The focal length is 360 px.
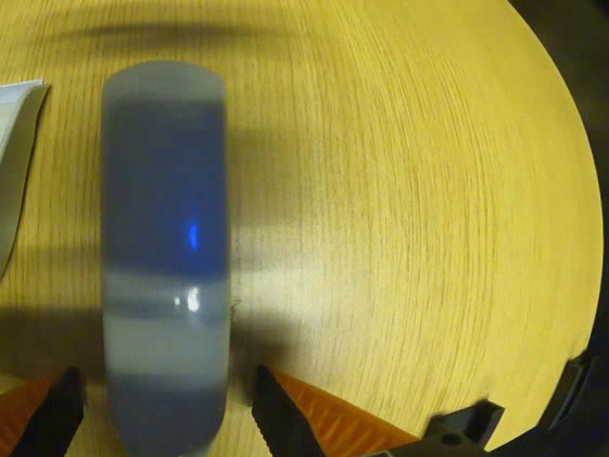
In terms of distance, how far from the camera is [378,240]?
161 mm

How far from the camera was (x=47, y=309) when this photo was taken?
0.364 feet

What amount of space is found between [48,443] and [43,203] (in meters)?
0.110

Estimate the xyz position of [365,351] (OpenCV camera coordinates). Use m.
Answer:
(0.033, 0.063, 0.156)

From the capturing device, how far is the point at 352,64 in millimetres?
167

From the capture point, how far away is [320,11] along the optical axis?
0.549ft

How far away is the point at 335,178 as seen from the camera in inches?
6.16

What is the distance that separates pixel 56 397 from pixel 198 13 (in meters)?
0.210

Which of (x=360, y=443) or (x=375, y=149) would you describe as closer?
(x=360, y=443)

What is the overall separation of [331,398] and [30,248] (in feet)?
0.465

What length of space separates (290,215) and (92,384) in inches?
4.77

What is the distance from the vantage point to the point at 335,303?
0.152 meters

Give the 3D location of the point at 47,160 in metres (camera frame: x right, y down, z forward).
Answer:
(-0.105, -0.036, 0.115)

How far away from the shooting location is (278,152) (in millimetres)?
149

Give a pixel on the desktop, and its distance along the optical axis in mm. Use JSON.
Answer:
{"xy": [384, 178], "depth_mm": 165}

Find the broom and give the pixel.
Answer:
(165, 254)

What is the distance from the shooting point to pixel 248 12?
15.3 cm
